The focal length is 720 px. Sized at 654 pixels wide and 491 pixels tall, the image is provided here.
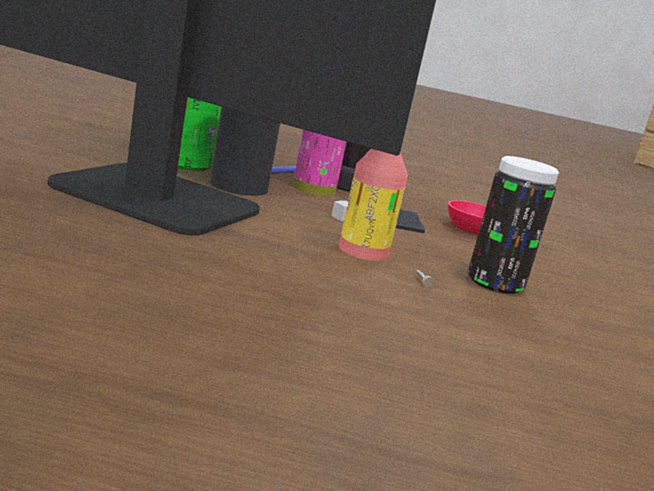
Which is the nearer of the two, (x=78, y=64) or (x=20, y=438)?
(x=20, y=438)

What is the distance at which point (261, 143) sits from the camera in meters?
0.976

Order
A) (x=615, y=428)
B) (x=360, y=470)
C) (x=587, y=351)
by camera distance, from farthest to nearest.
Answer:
1. (x=587, y=351)
2. (x=615, y=428)
3. (x=360, y=470)

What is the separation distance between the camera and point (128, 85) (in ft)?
5.526

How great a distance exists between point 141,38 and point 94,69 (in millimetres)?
82

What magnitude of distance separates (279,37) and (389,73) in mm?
131

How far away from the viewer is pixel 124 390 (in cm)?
48.1

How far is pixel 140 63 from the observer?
0.828m

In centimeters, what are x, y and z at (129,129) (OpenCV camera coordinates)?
(-33.9, -19.9, 123.9)

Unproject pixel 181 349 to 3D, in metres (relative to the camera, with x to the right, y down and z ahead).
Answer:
(-0.111, 0.079, 0.550)

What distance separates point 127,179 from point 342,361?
42.0 centimetres

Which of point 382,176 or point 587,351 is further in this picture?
point 382,176

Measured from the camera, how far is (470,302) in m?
0.774

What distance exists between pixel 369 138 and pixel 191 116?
1.189ft

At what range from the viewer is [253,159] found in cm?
97.9

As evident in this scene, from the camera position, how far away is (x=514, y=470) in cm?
48.6

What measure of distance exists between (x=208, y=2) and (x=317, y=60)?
0.149 metres

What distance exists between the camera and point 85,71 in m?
1.751

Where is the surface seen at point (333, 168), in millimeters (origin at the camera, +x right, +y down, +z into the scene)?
(9, -113, 1070)

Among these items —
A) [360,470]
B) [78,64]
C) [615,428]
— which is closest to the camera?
[360,470]

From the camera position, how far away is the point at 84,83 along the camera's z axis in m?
1.584

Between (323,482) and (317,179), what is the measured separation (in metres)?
0.679

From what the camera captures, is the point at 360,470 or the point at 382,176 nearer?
the point at 360,470
